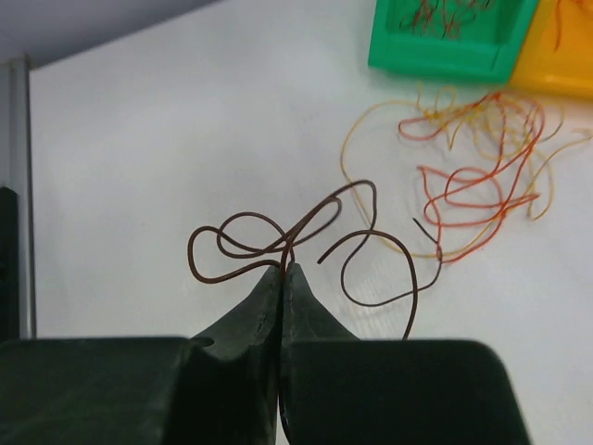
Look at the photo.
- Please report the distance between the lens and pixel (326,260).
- 29.7 cm
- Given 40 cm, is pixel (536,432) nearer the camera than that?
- yes
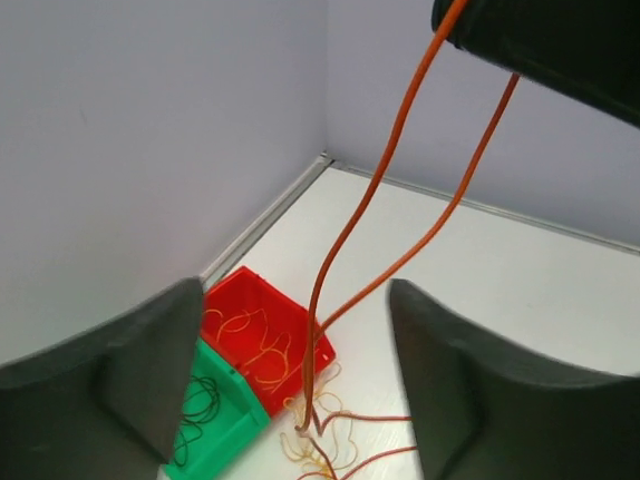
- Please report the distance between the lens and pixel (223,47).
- 60.8 cm
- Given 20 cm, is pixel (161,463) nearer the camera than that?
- yes
